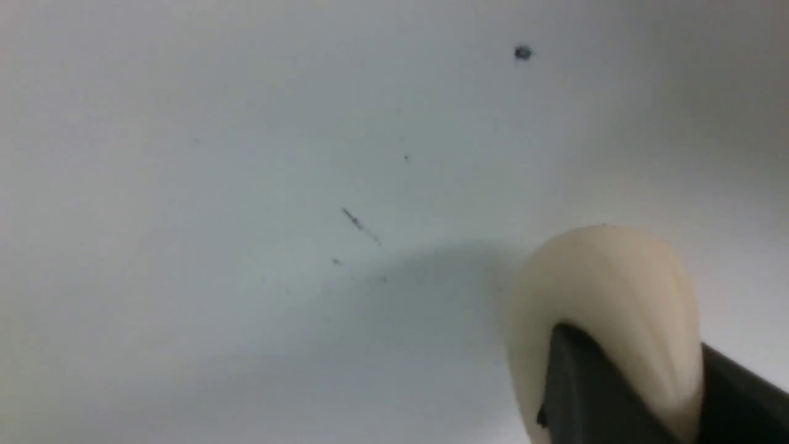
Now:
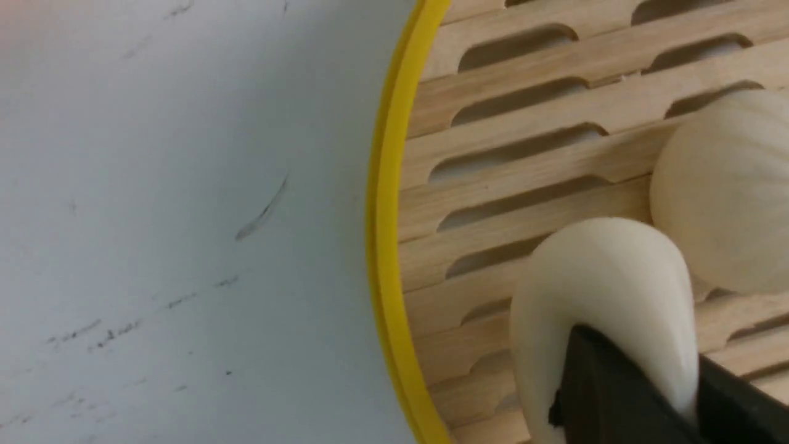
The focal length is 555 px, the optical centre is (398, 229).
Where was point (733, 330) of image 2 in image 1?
out of view
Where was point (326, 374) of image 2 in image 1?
out of view
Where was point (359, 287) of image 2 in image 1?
out of view
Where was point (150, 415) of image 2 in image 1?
out of view
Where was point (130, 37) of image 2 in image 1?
out of view
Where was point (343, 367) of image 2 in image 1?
out of view
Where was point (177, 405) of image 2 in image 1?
out of view
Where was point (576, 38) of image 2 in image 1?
out of view
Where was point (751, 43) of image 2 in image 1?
out of view
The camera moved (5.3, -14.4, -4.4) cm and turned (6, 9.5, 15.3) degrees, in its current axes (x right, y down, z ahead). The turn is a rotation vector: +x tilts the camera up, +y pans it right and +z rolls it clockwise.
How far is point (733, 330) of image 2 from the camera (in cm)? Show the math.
Same point in image 1: out of view, so can't triangulate
Estimated depth ≈ 17.1 cm
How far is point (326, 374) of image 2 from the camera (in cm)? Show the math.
Same point in image 1: out of view, so can't triangulate
Estimated depth ≈ 19.3 cm
